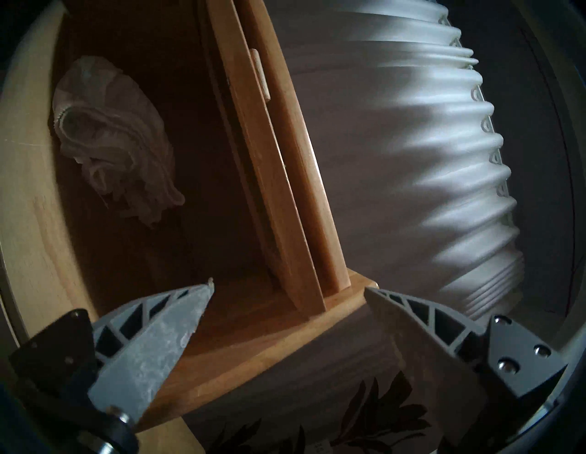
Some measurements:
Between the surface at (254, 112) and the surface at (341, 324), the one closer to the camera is the surface at (254, 112).
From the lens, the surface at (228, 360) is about 140 millimeters away.
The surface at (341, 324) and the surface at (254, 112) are 1119 millimeters apart.
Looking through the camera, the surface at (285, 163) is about 189 millimeters away.
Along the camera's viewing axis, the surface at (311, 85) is 1034 millimeters out.
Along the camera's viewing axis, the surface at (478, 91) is 1328 millimeters out.
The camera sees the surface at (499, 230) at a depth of 1392 millimeters.
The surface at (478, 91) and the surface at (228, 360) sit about 2145 millimeters from each other.
